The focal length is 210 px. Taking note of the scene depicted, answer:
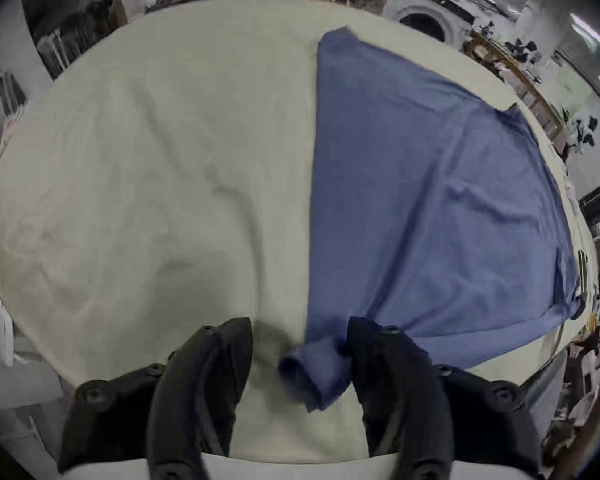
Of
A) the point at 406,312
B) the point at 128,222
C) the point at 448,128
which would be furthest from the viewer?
the point at 448,128

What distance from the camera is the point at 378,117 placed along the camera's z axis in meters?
0.175

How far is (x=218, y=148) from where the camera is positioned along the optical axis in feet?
0.458

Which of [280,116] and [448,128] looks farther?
[448,128]

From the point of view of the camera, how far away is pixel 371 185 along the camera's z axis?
0.514 ft

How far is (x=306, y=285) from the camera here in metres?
0.138

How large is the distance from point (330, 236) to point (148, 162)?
0.155m

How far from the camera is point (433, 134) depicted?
18.4cm

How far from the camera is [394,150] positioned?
6.61 inches

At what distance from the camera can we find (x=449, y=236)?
16.1 cm

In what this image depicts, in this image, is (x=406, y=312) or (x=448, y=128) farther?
(x=448, y=128)

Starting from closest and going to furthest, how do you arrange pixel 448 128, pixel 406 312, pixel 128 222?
pixel 128 222 < pixel 406 312 < pixel 448 128

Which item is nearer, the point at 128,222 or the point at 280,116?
the point at 128,222

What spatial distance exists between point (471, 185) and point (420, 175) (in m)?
0.079

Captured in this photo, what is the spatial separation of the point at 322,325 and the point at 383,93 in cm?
25.0

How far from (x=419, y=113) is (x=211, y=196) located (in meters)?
0.247

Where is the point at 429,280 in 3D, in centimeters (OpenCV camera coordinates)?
(11.0, 3.6, 15.3)

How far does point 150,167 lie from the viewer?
0.128 meters

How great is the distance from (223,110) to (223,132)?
0.089 feet

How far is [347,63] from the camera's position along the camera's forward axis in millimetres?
197

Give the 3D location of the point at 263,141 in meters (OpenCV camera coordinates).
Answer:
(-0.028, -0.077, 0.147)

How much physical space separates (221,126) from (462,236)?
0.241 metres

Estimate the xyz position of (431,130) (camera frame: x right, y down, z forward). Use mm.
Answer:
(154, -125, 186)
